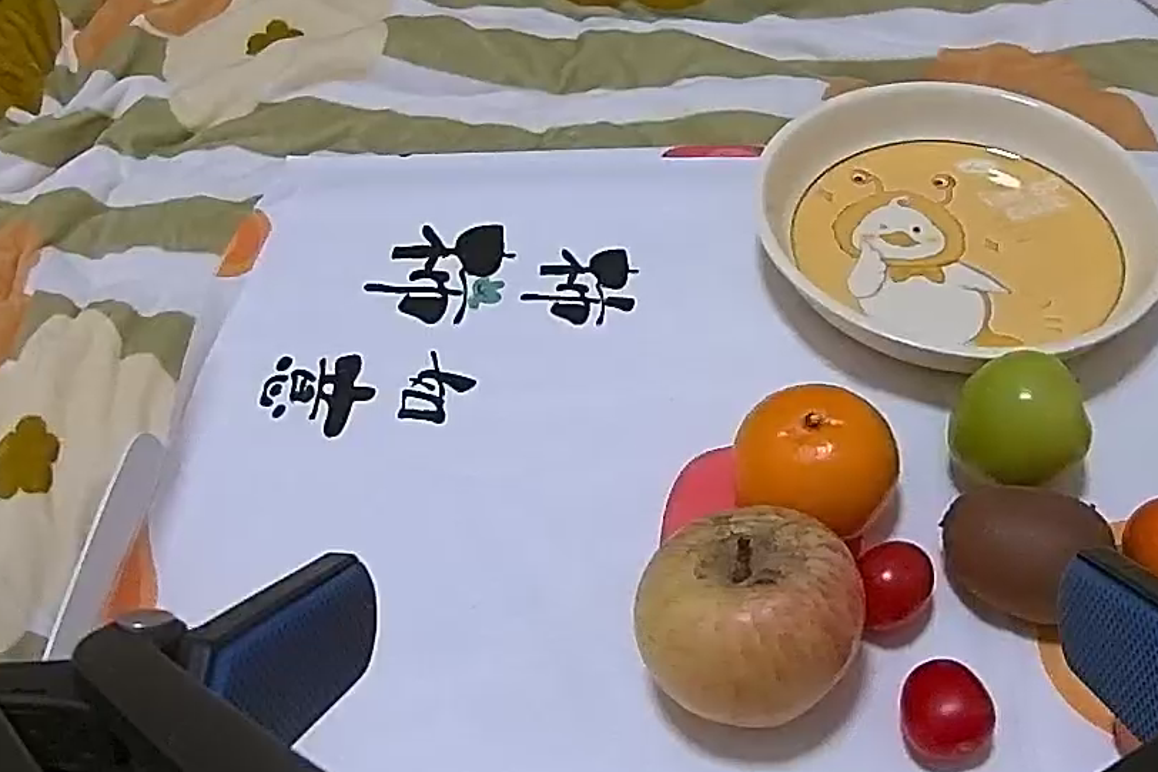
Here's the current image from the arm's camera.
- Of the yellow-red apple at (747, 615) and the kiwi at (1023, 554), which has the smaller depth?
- Should be the yellow-red apple.
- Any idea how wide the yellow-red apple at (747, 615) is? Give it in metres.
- It's about 0.071 metres across.
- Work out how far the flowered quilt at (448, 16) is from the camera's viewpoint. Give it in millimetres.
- 991 millimetres or so.
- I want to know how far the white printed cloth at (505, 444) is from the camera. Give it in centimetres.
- I'd estimate 42.9 centimetres.
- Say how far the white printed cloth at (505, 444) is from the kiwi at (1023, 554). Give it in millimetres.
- That's roughly 209 millimetres.
